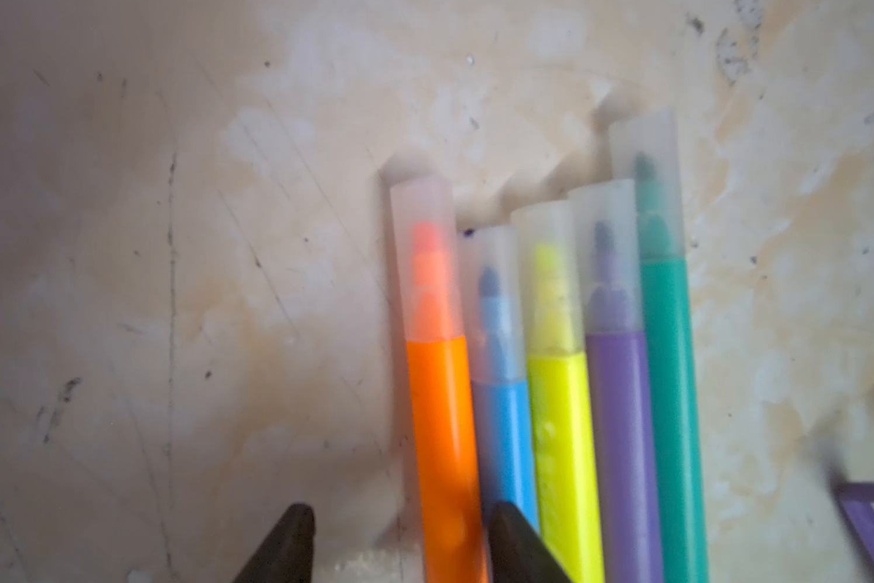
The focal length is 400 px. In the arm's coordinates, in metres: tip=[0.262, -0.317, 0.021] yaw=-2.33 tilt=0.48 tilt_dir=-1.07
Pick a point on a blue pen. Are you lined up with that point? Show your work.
Blue pen: pixel (506, 429)
Where the gripper would land: (392, 502)
Gap right in the picture ≈ 0.026 m
Gap up in the picture ≈ 0.022 m
Picture right, in the arm's axes = (cos(yaw), sin(yaw)) = (cos(-2.33), sin(-2.33)) = (-0.688, -0.725)
Picture up, in the arm's axes = (-sin(yaw), cos(yaw)) = (0.725, -0.688)
Move = gap right * picture right + gap up * picture up = 0.026 * (-0.688, -0.725) + 0.022 * (0.725, -0.688) = (-0.002, -0.034) m
Goal = tip + move = (0.262, -0.317) + (-0.002, -0.034) = (0.260, -0.351) m
Length of the move = sqrt((-0.002)^2 + (-0.034)^2) = 0.034 m
Lined up (within 0.02 m)? 0.034 >= 0.02, so no
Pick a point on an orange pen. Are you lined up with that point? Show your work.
Orange pen: pixel (441, 442)
Where the gripper would land: (392, 502)
Gap right in the picture ≈ 0.010 m
Gap up in the picture ≈ 0.020 m
Picture right, in the arm's axes = (cos(yaw), sin(yaw)) = (cos(-2.33), sin(-2.33)) = (-0.688, -0.725)
Picture up, in the arm's axes = (-sin(yaw), cos(yaw)) = (0.725, -0.688)
Move = gap right * picture right + gap up * picture up = 0.010 * (-0.688, -0.725) + 0.020 * (0.725, -0.688) = (0.008, -0.021) m
Goal = tip + move = (0.262, -0.317) + (0.008, -0.021) = (0.270, -0.338) m
Length of the move = sqrt(0.008^2 + (-0.021)^2) = 0.022 m
Lined up (within 0.02 m)? 0.022 >= 0.02, so no
